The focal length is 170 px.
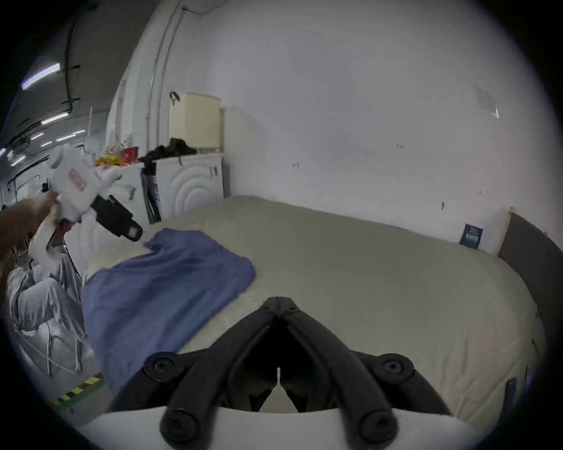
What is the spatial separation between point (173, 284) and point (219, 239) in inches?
10.35

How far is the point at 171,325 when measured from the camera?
0.841 feet

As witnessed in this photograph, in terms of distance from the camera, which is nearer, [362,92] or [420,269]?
[420,269]

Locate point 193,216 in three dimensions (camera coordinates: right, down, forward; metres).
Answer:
(-0.476, -0.047, 0.814)

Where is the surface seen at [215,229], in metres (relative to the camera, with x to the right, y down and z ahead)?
(-0.286, 0.016, 0.684)

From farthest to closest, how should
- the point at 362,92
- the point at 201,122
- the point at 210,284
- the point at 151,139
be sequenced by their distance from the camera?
the point at 151,139 → the point at 201,122 → the point at 362,92 → the point at 210,284

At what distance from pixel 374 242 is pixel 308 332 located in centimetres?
67.8

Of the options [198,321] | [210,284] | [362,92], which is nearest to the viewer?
[198,321]

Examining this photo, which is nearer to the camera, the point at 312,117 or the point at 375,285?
the point at 375,285

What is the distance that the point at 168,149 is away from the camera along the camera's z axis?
0.829 metres

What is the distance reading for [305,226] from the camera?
759 millimetres

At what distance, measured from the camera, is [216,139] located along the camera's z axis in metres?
1.168

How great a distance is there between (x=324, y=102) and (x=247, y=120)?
0.604 meters

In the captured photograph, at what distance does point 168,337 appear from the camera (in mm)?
230

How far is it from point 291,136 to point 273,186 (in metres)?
0.382

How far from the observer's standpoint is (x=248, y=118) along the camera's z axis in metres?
1.103

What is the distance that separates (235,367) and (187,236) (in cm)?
67.3

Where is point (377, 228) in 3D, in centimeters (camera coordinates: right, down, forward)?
(50.0, 1.5, 78.2)

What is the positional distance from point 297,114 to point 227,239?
89.4 centimetres

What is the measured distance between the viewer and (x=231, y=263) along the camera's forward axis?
0.468 m

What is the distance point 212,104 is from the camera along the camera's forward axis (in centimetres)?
100.7

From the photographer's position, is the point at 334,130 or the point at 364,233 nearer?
the point at 364,233

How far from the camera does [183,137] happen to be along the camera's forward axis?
91.6 cm
